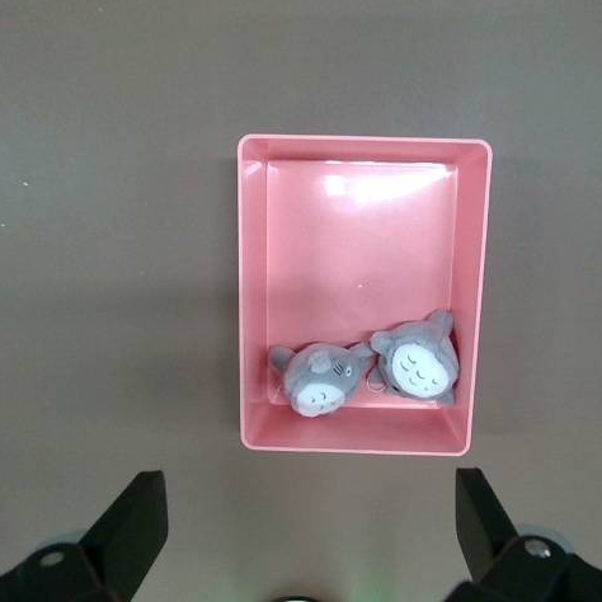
The small grey plush toy seen at (418, 361) is on the left or the right of the end effector?
A: right
B: left
Answer: A
to point at the pink bin seen at (363, 227) how must the gripper move in left right and up down
A: 3.9 centimeters left, then 9.4 centimeters down
B: 3.9 centimeters right, then 9.4 centimeters up
C: 3.9 centimeters right, then 9.4 centimeters down
D: 3.9 centimeters left, then 9.4 centimeters up
Answer: B
What advance is still needed to bring the fingertips level with the small grey plush toy seen at (418, 361)?
A: 6.5 centimeters
B: 20.3 centimeters
C: 11.5 centimeters
D: 35.9 centimeters
Answer: D
